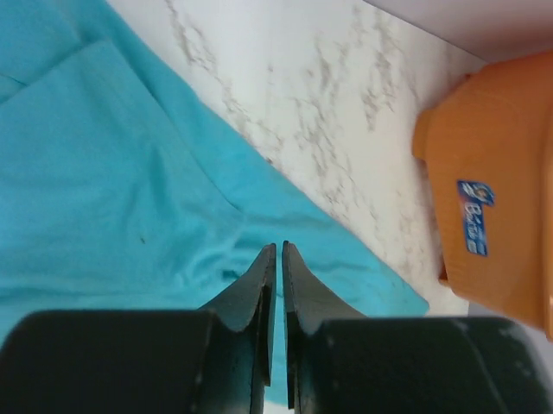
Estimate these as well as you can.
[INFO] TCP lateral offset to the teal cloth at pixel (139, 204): 9.9 centimetres to the left
